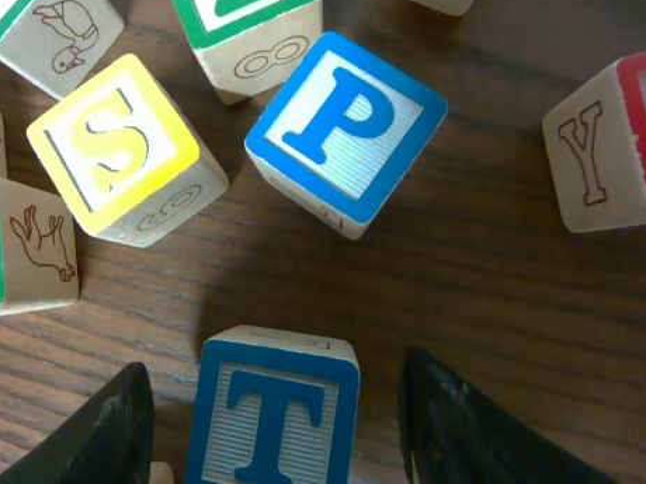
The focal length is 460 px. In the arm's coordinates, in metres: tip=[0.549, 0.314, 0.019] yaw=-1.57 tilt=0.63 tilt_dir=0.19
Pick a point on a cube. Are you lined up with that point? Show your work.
Cube: pixel (350, 119)
Spot straight below the gripper: (262, 396)
Error right in the image: about 0.019 m
Error up in the image: about 0.054 m
Image right, in the arm's axes = (cos(yaw), sin(yaw)) = (cos(-1.57), sin(-1.57)) = (0.001, -1.000)
Image up, in the arm's axes = (-sin(yaw), cos(yaw)) = (1.000, 0.001)
Move = error right * image right + error up * image up = 0.019 * (0.001, -1.000) + 0.054 * (1.000, 0.001) = (0.054, -0.019) m
Goal = tip + move = (0.549, 0.314) + (0.054, -0.019) = (0.603, 0.295) m
Length of the move = sqrt(0.054^2 + (-0.019)^2) = 0.057 m
Lined up (within 0.02 m)? 0.057 >= 0.02, so no
